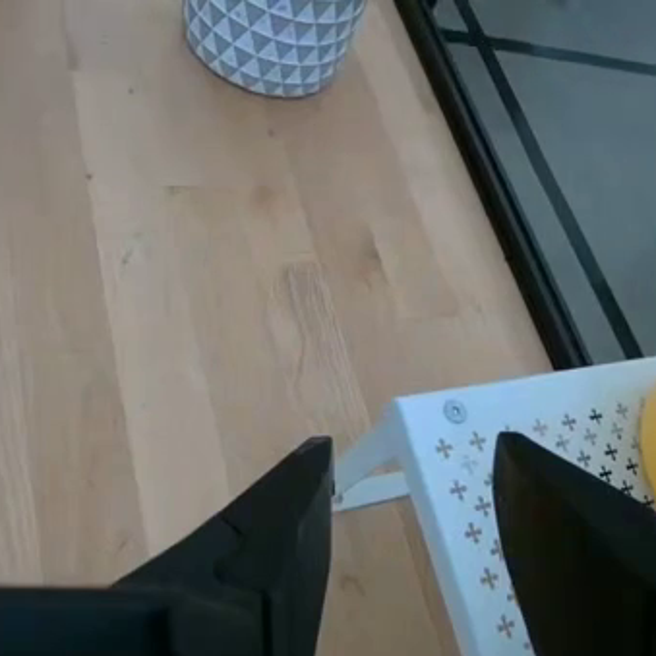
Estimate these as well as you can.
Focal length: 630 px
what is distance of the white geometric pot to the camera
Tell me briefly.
From the lens, the white geometric pot is about 0.44 m away.

